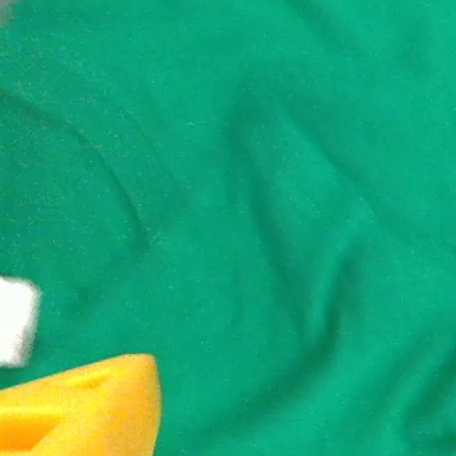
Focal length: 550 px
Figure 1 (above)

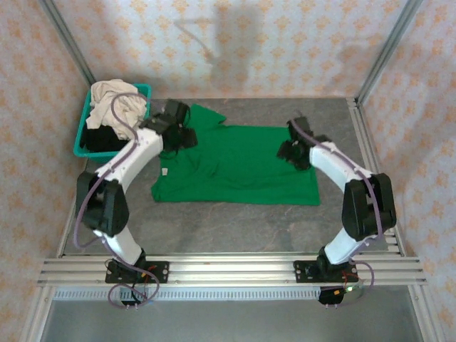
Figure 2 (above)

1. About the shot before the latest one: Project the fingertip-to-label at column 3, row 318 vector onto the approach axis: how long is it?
3.8 in.
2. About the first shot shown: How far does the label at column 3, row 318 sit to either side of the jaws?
4.8 in to the left.
